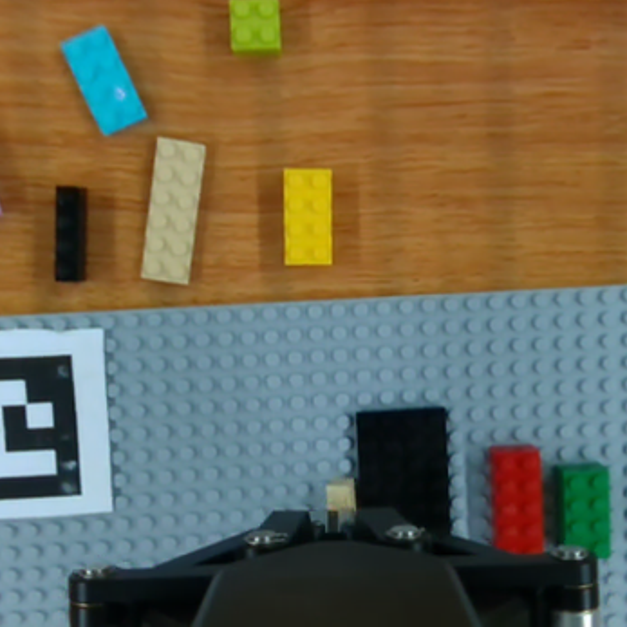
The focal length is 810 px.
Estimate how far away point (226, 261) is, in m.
0.28
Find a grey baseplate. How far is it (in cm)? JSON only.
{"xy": [611, 374], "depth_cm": 29.3}
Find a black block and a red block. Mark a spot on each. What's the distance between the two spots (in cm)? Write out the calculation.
Black block: at (402, 438), depth ≈ 28.5 cm
Red block: at (515, 461), depth ≈ 28.4 cm
Gap in the image plane ≈ 4.0 cm
Depth gap = 28.5 - 28.4 = 0.1 cm
Distance = √(gap in the image plane² + depth gap²) = √(4.0² + 0.1²) = 4.0 cm
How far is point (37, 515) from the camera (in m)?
0.29
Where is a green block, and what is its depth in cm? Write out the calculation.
Pixel: (253, 11)
Opposite edges: (232, 28), (279, 25)
Span in the image = √((279 - 232)² + (28 - 25)²) = 47 px
Real span ≈ 1.5 cm
Depth = focal length · real span / span in the image = 810 · 1.5 / 47 = 25.9 cm
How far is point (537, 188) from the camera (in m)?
0.29
